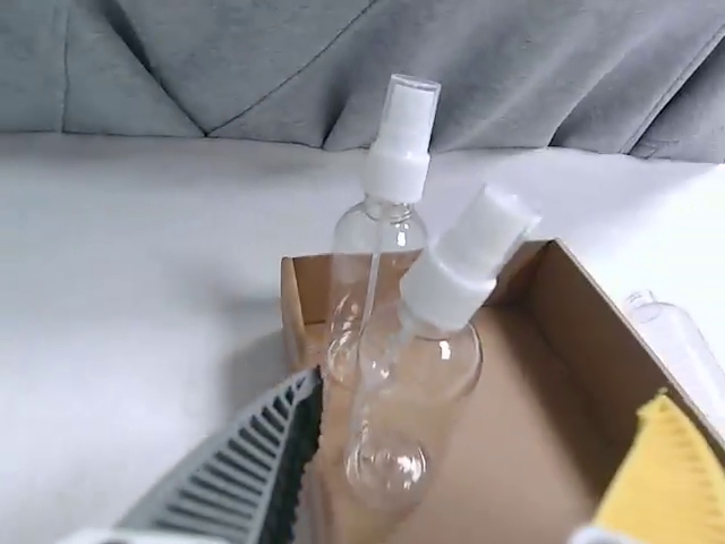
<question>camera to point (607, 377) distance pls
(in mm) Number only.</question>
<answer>255</answer>
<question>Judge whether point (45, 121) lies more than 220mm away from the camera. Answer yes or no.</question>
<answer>Yes</answer>
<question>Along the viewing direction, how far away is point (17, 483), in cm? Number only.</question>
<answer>21.1</answer>
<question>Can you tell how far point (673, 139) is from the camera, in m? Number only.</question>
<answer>0.460</answer>
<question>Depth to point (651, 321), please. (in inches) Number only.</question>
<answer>12.3</answer>
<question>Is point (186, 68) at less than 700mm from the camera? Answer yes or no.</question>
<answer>Yes</answer>
